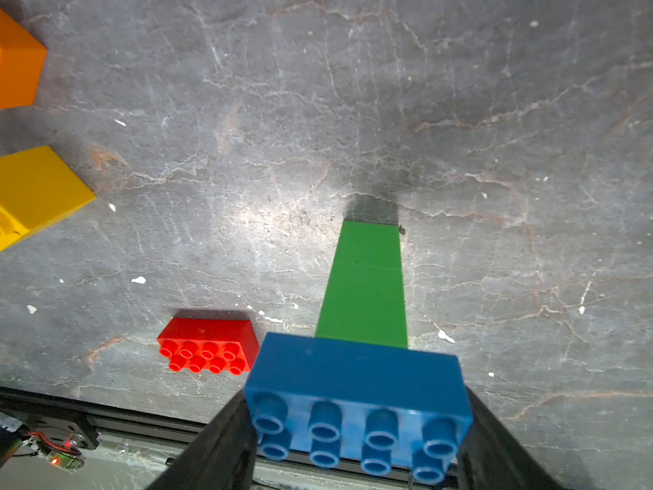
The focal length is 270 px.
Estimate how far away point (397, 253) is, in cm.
13.0
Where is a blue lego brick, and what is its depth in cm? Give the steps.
Location: (371, 404)
Edges: (244, 388), (470, 424)
Apparent size = √((470 - 244)² + (424 - 388)²) = 229 px
Real size ≈ 6.1 cm
Depth = focal length × real size / apparent size = 270 × 6.1 / 229 = 7.2 cm
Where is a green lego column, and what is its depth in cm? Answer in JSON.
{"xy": [363, 310], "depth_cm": 10.0}
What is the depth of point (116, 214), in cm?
16.7
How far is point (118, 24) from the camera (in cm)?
11.7
